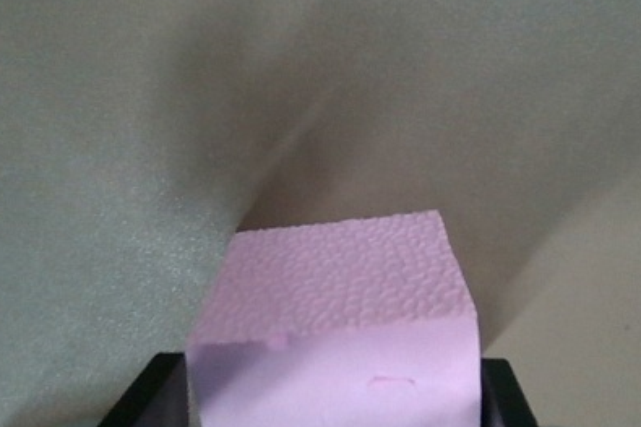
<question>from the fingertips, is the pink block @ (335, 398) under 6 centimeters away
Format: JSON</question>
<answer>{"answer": true}</answer>
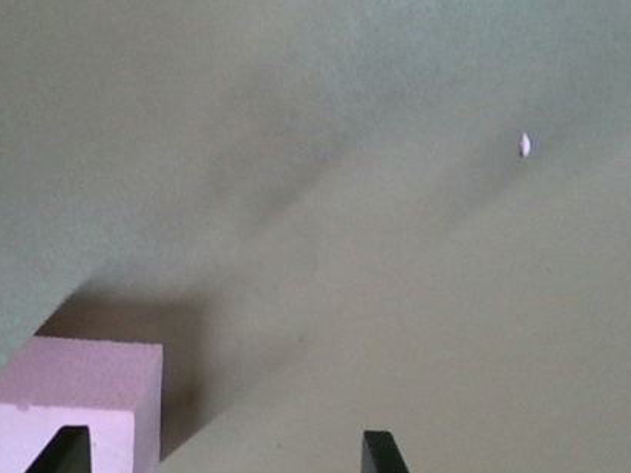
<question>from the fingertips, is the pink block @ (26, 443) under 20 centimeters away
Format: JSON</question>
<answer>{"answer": true}</answer>
